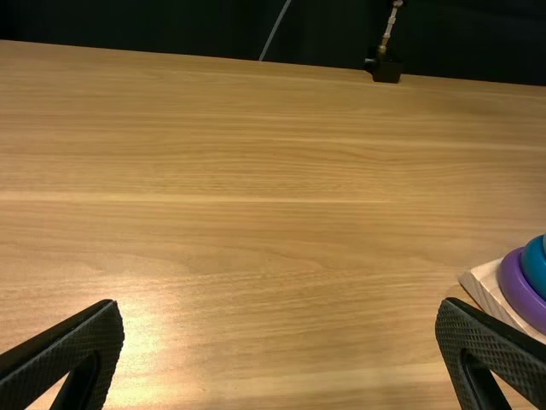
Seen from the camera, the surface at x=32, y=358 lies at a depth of 6.0 cm.
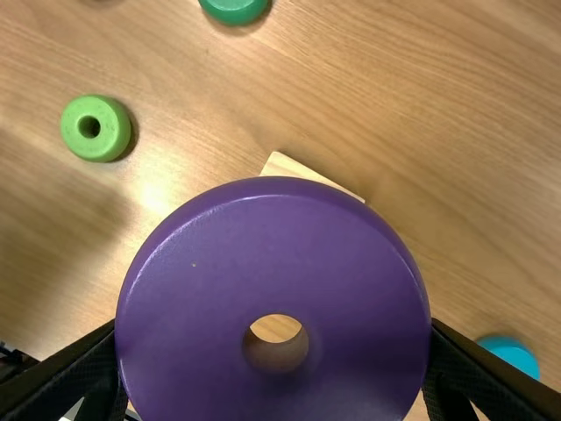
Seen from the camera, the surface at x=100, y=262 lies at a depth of 29.6 cm.
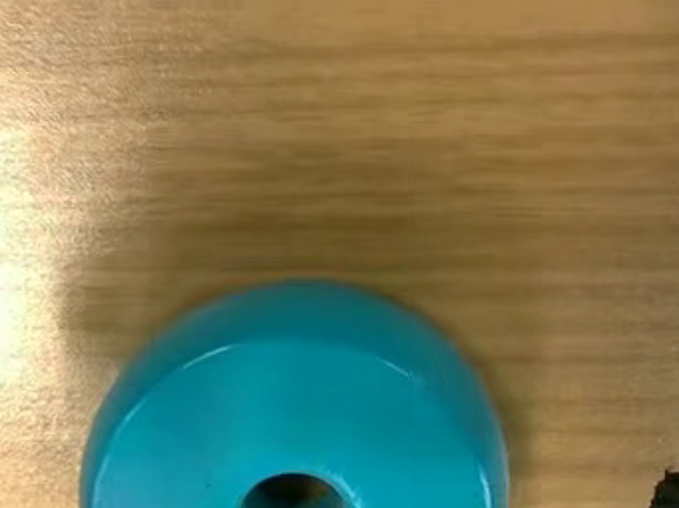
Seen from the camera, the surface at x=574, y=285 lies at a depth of 12.1 cm.
